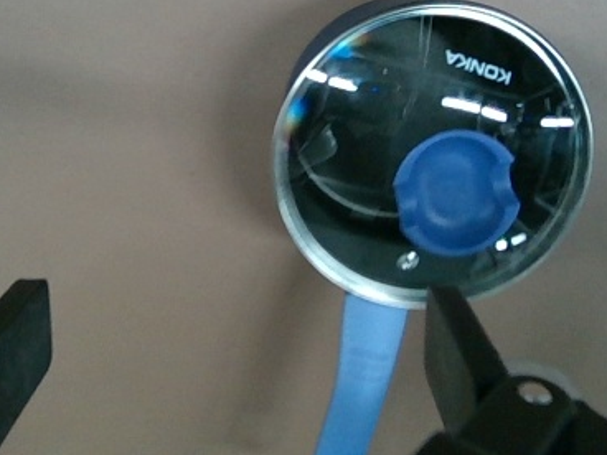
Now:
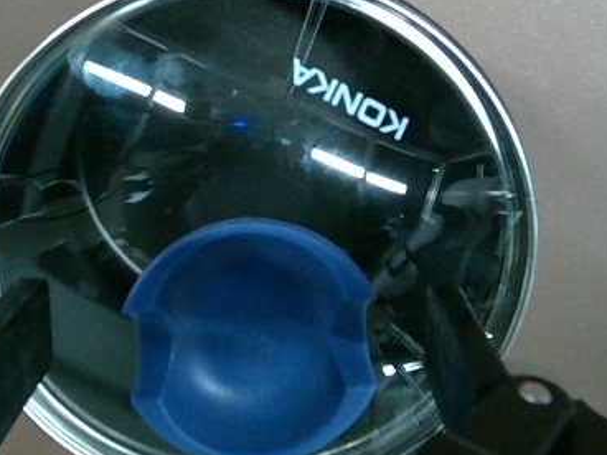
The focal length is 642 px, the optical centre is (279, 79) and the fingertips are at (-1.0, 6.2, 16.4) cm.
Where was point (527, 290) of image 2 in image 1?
[588, 176]
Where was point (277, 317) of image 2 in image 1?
[465, 183]
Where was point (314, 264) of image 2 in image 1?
[480, 153]
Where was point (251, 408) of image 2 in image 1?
[460, 229]
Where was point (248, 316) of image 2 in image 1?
[450, 181]
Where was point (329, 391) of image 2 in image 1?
[496, 212]
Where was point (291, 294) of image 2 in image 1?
[470, 170]
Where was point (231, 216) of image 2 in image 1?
[435, 133]
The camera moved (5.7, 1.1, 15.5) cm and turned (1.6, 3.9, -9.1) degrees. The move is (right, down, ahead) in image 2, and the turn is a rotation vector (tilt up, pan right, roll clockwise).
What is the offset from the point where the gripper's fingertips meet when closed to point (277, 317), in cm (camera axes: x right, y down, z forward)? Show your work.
Same point in image 1: (465, 183)
Lens distortion: small
With the camera's turn undone = (465, 183) rotated by (-1.6, -3.9, 9.1) degrees = (400, 224)
Disparity in x = 400 - 277 = 123 px
Pixels from centre = 400 - 279 = 121 px
Depth = (focal length · move right - pixels from centre · move ahead) / disparity = (642 · 5.7 - 121 · 15.5) / 123 = (3659.4 - 1875.5) / 123 = 1783.9 / 123 = 14.5 cm
Right of the camera = (x - centre x) · depth / focal length = (277 - 279) · 14.5 / 642 = 0.0 cm
Down from the camera = (y - centre y) · depth / focal length = (317 - 79) · 14.5 / 642 = 5.4 cm
Offset = (right, down, depth) - fingertips = (0.0, 5.4, 14.5) - (-1.0, 6.2, 16.4) = (1.0, -0.8, -1.9) cm
Between the fingers? yes
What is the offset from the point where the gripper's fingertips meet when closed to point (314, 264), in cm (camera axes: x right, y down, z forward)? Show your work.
Same point in image 1: (480, 153)
Lens distortion: small
With the camera's turn undone = (480, 153) rotated by (-1.6, -3.9, 9.1) degrees = (419, 197)
Disparity in x = 419 - 314 = 105 px
Pixels from centre = 419 - 279 = 140 px
Depth = (focal length · move right - pixels from centre · move ahead) / disparity = (642 · 5.7 - 140 · 15.5) / 105 = (3659.4 - 2170) / 105 = 1489.4 / 105 = 14.2 cm
Right of the camera = (x - centre x) · depth / focal length = (314 - 279) · 14.2 / 642 = 0.8 cm
Down from the camera = (y - centre y) · depth / focal length = (264 - 79) · 14.2 / 642 = 4.1 cm
Offset = (right, down, depth) - fingertips = (0.8, 4.1, 14.2) - (-1.0, 6.2, 16.4) = (1.8, -2.1, -2.2) cm
Between the fingers? no
